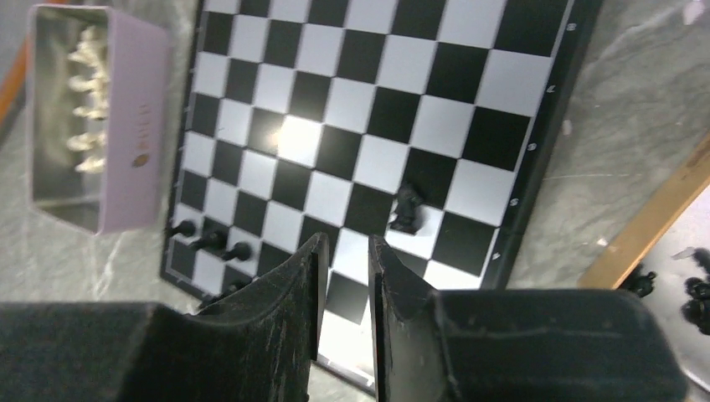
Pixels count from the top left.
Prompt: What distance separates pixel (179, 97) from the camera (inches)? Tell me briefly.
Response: Around 12.8 inches.

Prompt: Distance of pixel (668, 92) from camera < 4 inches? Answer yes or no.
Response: No.

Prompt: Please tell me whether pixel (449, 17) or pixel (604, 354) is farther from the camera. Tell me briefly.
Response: It would be pixel (449, 17).

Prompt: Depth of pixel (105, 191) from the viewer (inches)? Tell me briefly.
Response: Its depth is about 11.9 inches.

